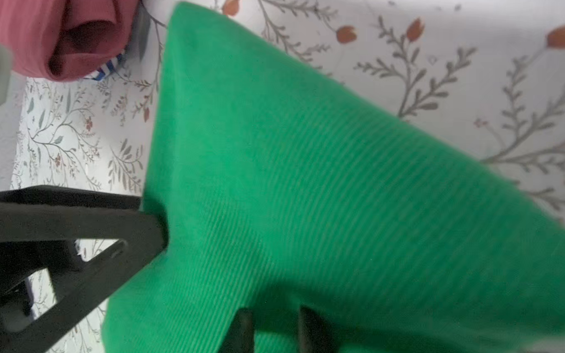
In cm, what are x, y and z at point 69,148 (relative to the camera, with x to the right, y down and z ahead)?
(-23.8, -2.9, 30.5)

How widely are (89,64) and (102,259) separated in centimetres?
15.0

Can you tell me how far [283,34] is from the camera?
14.0 centimetres

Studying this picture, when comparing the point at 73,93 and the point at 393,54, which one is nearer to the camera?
the point at 393,54

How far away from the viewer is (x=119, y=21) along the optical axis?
20.4cm

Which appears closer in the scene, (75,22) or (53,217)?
(53,217)

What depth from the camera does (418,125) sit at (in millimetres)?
104

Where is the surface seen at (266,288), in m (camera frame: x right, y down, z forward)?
(-0.006, 0.037, 0.101)

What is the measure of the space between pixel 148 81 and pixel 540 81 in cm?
22.7

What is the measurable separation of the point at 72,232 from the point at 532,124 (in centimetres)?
16.1

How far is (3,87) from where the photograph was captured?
0.132m

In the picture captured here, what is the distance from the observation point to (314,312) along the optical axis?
0.089 metres

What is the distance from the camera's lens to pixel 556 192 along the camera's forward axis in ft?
0.271

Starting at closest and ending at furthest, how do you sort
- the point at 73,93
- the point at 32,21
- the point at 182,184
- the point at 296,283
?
the point at 296,283 < the point at 182,184 < the point at 32,21 < the point at 73,93

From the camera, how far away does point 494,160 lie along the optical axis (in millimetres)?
91

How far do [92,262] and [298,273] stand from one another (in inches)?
3.37

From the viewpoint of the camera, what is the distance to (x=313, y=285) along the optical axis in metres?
0.092

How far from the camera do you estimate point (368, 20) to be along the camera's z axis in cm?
11.5

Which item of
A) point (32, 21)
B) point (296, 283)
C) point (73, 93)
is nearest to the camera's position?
point (296, 283)

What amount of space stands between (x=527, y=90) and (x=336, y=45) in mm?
70

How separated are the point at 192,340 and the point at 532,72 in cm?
14.8

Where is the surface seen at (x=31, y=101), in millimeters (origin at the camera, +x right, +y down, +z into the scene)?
(-372, -104, 401)

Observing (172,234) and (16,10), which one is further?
(16,10)
